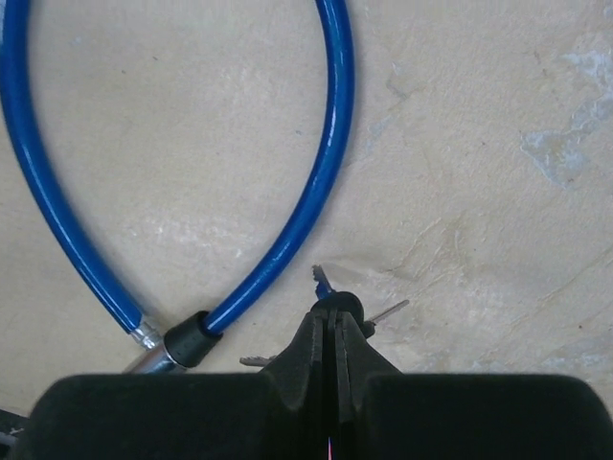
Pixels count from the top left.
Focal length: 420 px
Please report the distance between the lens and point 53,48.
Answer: 8.3in
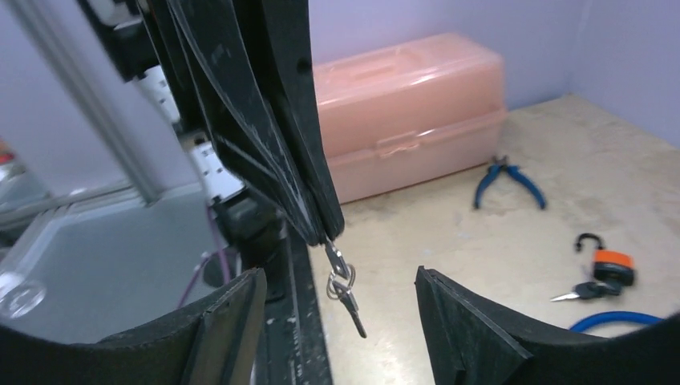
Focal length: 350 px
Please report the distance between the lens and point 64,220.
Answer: 31.6in
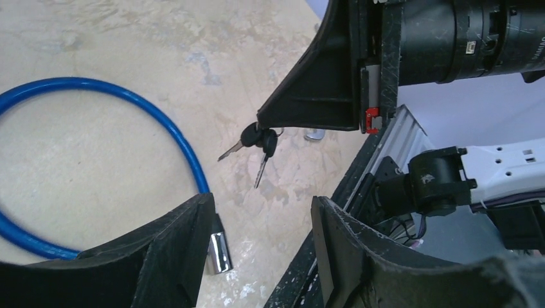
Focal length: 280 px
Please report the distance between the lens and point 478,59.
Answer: 6.5in
